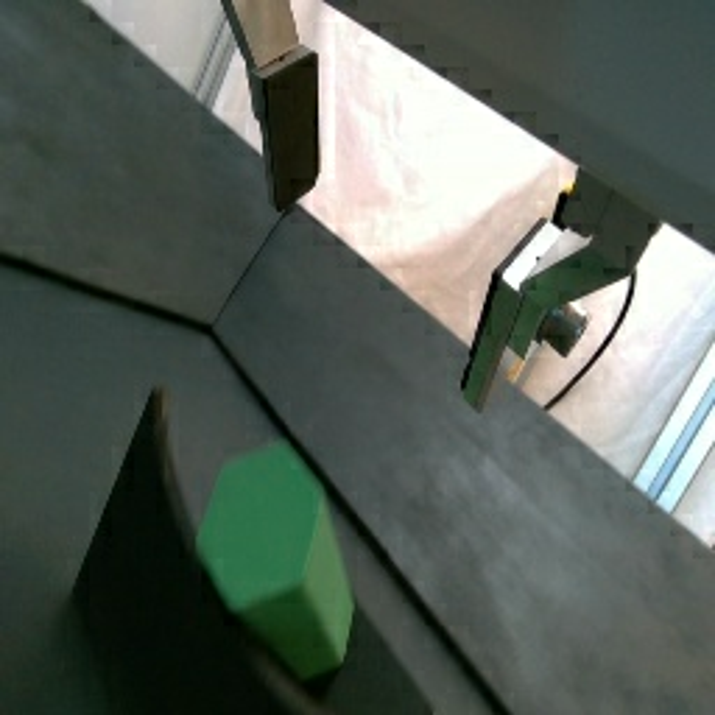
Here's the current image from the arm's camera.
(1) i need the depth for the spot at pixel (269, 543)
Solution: Its depth is about 5.2 inches.
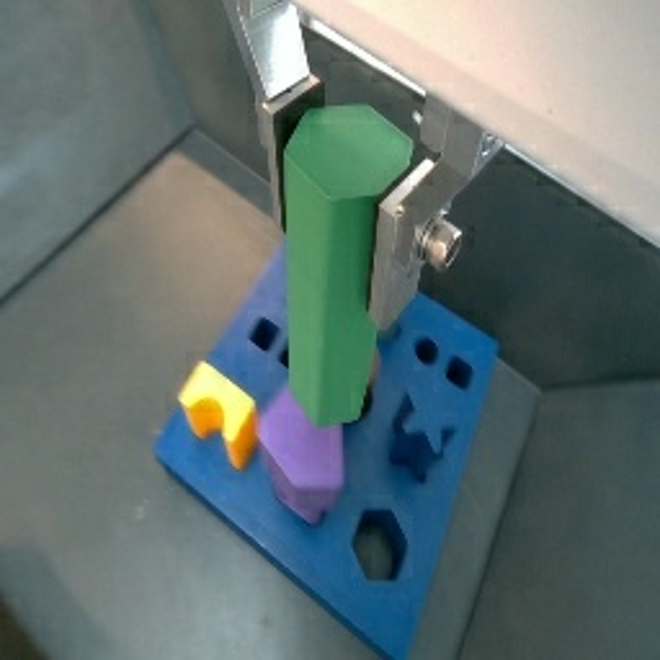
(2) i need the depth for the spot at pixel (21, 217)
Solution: Its depth is about 17.3 inches.
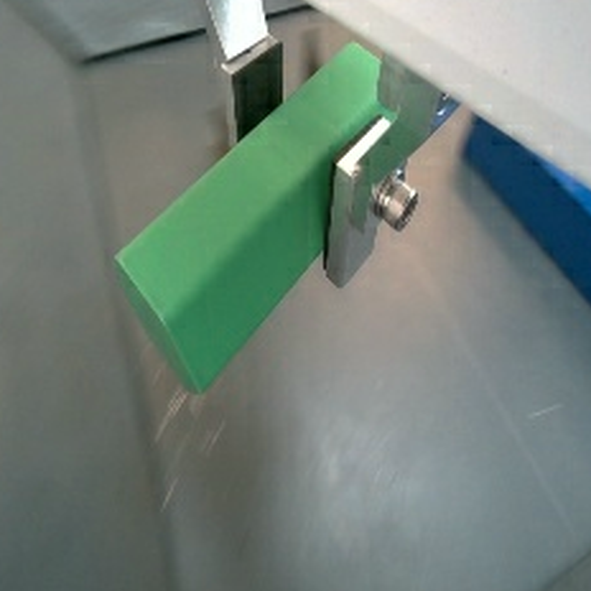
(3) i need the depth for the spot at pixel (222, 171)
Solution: Its depth is about 4.4 inches.
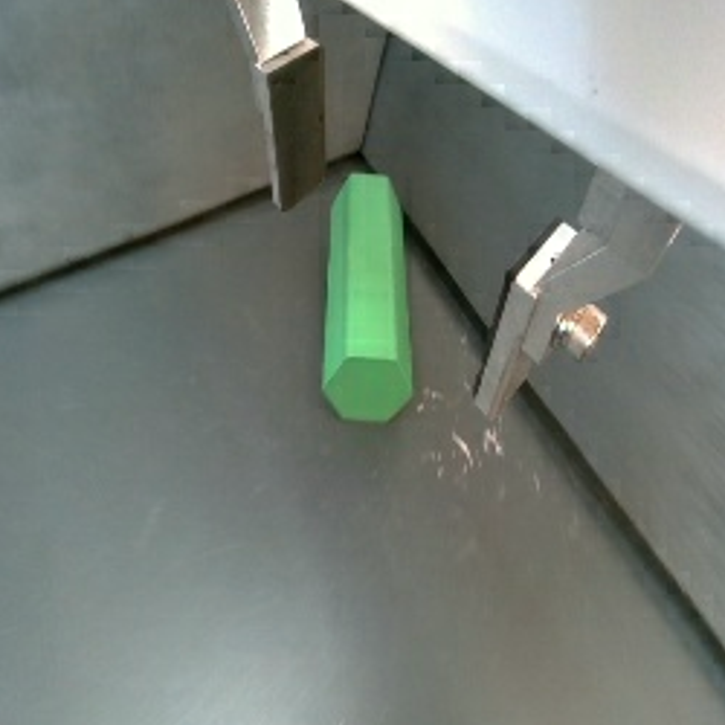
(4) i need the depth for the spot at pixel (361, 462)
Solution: Its depth is about 8.2 inches.
